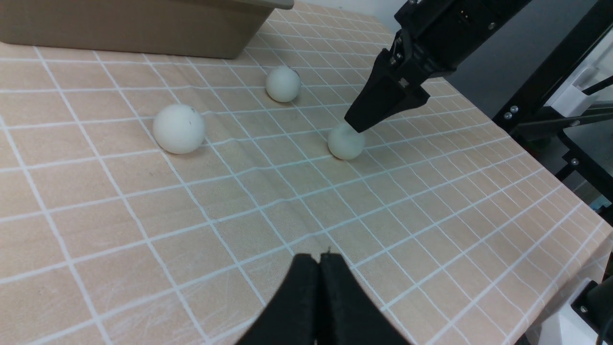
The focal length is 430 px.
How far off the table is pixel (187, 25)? Its height is 4.3 cm.
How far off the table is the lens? It's 23.2 cm up.
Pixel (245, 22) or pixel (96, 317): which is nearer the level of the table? Pixel (96, 317) is lower.
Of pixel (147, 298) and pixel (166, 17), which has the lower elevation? It's pixel (147, 298).
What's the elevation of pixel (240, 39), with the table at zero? Its height is 3.3 cm.
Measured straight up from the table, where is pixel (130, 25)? Its height is 3.5 cm.
